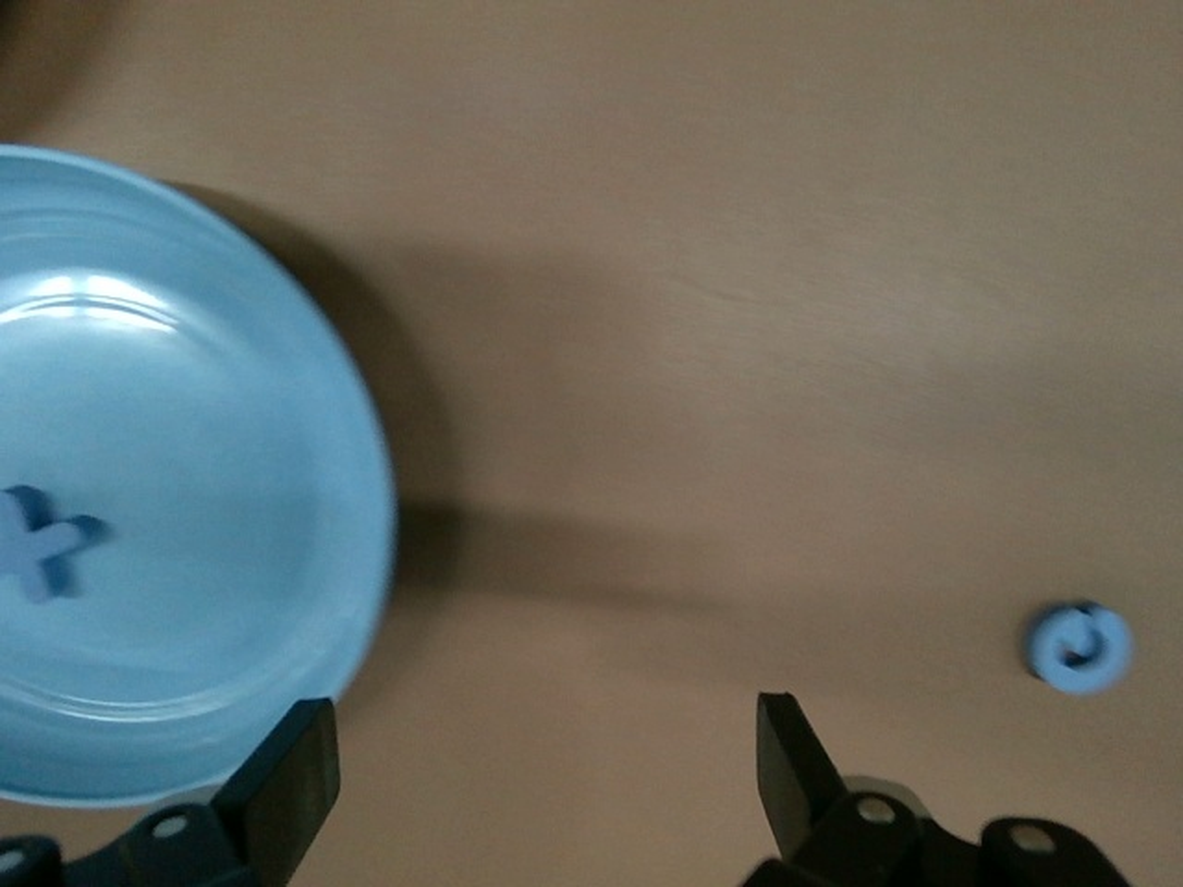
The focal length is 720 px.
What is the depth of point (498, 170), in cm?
21.6
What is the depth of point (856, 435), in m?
0.23
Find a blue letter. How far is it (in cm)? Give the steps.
Position in the image: (1080, 649)
Edges: (1024, 648), (1132, 648)
Size in the image = 1132 - 1024 = 108 px
True size ≈ 3.5 cm
Depth = focal length * true size / size in the image = 720 * 3.5 / 108 = 23.3 cm
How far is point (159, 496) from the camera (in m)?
0.23
